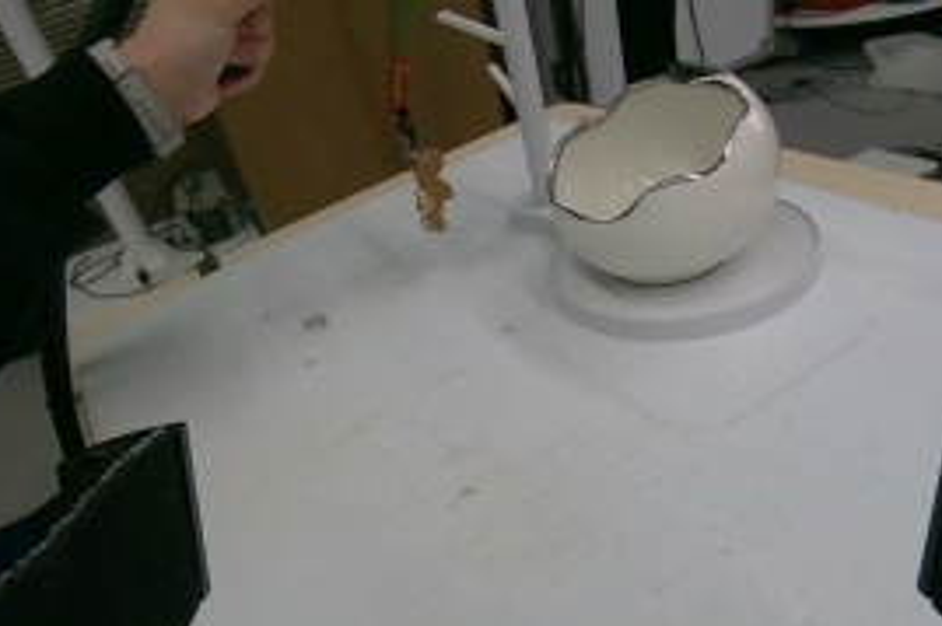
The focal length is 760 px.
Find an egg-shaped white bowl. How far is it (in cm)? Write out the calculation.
Location: (698, 208)
Endpoints: (575, 251), (765, 108)
Apparent span = √((765 − 575)² + (251 − 108)²) = 238 px
Physical span ≈ 12.6 cm
Distance from the camera = focal length × physical span ÷ apparent span = 760 × 12.6 ÷ 238 = 40.2 cm
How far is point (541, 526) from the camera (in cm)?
35.1
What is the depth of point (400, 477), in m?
0.401
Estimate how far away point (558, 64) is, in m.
1.717
